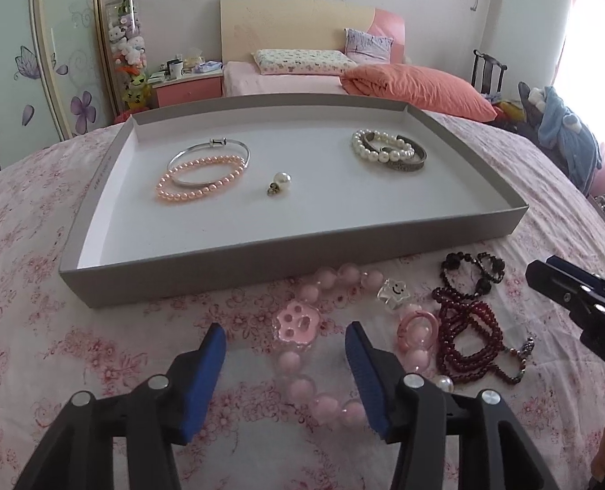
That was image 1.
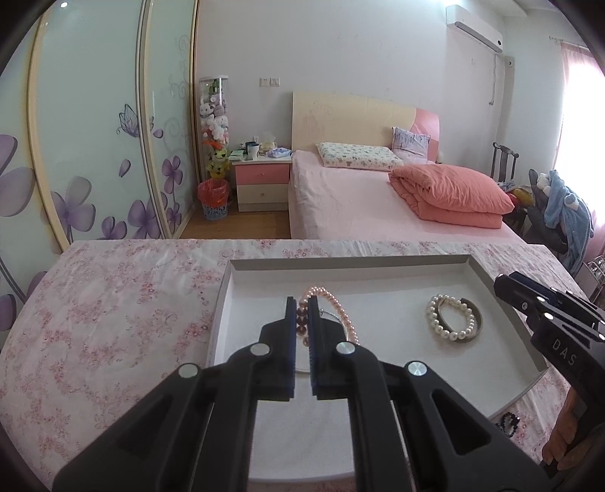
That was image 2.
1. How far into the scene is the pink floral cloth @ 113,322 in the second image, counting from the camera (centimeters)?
19.0
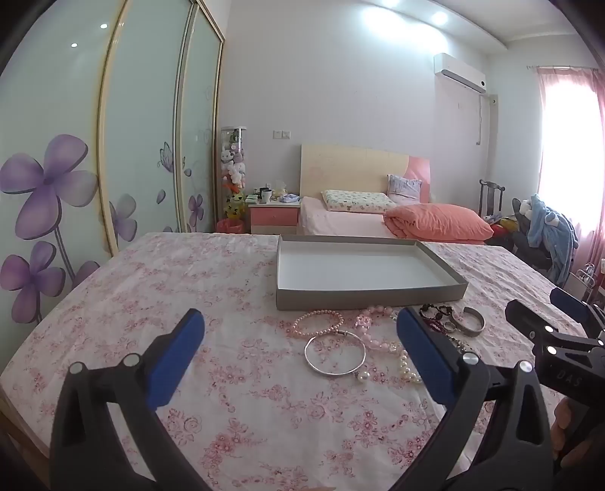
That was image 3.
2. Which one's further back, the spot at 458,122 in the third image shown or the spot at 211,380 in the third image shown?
spot at 458,122 in the third image shown
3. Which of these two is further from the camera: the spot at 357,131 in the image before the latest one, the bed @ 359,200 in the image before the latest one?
spot at 357,131 in the image before the latest one
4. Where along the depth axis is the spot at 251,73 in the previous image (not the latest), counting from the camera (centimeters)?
155.6
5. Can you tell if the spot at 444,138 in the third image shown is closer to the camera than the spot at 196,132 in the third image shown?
nope
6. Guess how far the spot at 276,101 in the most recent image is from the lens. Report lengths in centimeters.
200.7
